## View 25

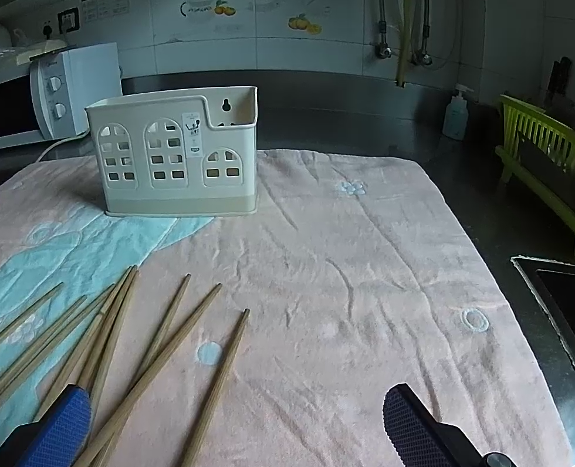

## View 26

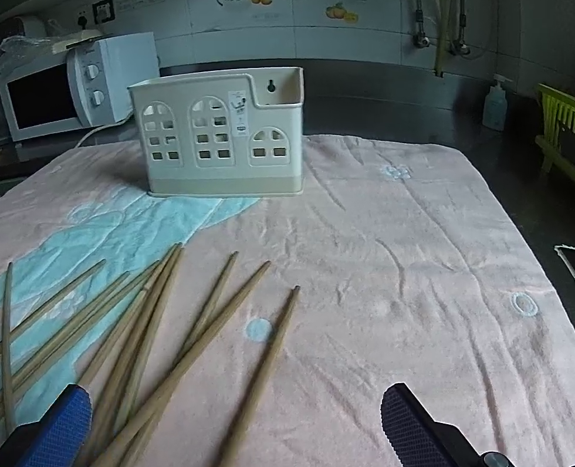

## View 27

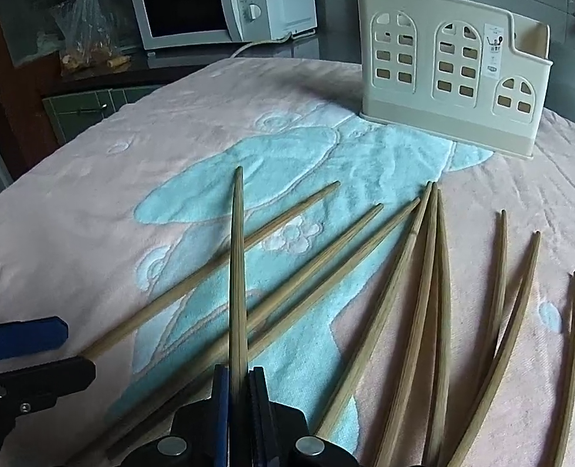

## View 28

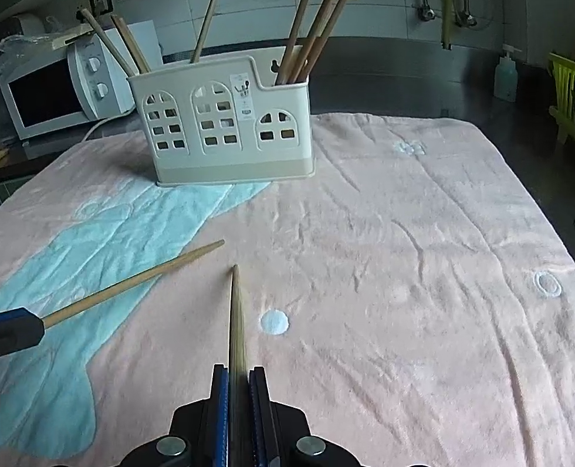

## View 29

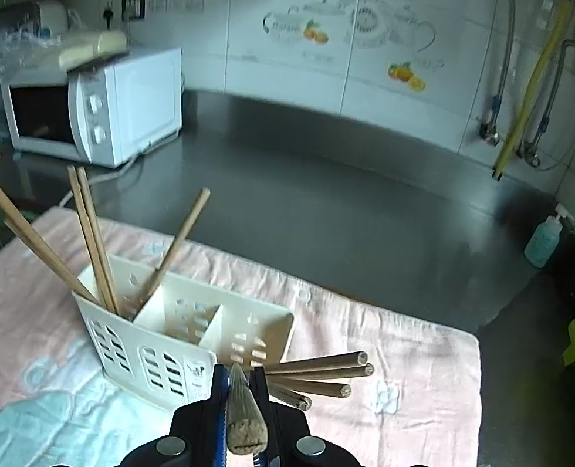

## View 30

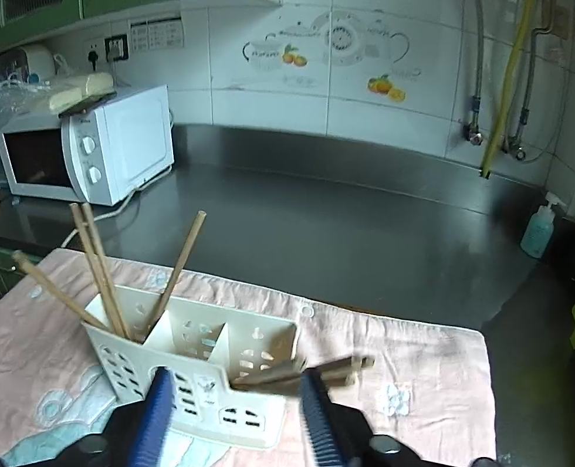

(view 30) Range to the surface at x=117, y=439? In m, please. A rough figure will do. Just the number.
0.07
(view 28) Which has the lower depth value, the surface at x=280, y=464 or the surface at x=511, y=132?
surface at x=280, y=464
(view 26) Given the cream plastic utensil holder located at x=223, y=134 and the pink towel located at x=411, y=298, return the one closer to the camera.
pink towel
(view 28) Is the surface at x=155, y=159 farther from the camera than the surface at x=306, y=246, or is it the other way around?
surface at x=155, y=159
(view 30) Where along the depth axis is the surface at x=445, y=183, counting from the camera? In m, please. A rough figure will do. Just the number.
0.93
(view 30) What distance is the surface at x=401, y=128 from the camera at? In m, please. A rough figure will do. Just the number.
0.91
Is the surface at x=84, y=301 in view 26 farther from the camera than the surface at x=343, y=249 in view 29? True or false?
false
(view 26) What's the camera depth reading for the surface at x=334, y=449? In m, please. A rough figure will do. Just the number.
0.17
